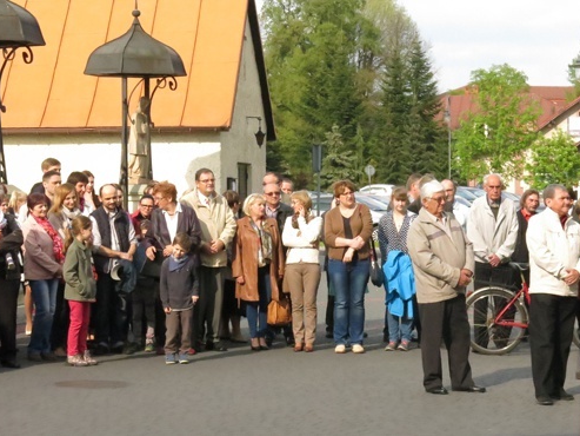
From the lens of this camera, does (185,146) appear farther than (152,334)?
Yes

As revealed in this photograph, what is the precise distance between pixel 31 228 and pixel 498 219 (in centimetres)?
519

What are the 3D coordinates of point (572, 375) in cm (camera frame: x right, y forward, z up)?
(268, 1399, -149)

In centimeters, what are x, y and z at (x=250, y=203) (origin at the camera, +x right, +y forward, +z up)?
(-45, 1661, 17)

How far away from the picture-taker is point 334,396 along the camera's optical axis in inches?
485

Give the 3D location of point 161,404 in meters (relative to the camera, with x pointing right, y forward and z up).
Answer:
(-1.03, 11.75, -1.49)

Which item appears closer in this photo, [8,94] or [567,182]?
[8,94]

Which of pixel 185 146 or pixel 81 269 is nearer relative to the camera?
pixel 81 269

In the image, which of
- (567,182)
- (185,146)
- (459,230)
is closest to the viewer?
(459,230)

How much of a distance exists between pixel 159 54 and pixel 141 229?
8.86 metres

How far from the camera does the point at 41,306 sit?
580 inches

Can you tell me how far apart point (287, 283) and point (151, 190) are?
1900mm

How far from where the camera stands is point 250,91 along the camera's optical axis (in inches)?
1737

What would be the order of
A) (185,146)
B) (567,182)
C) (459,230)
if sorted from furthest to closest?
(567,182) → (185,146) → (459,230)

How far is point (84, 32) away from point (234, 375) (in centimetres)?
2999

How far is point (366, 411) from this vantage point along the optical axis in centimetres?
1138

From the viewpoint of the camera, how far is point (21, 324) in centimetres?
1874

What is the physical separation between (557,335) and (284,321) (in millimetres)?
4807

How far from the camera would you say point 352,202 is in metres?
16.4

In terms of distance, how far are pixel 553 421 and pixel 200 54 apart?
3109 centimetres

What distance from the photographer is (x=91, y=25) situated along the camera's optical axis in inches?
1683

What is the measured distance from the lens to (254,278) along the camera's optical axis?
53.5ft

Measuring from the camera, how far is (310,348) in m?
16.1
